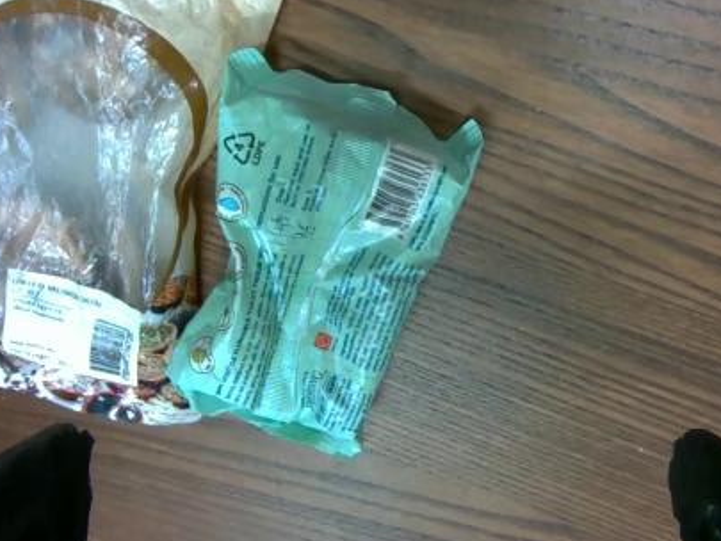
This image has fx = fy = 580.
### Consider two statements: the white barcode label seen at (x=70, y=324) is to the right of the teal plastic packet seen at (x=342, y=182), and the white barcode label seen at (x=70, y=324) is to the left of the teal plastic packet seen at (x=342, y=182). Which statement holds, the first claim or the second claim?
the second claim

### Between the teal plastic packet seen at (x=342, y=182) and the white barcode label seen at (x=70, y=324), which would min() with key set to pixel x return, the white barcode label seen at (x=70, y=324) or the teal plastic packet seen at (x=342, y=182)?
the white barcode label

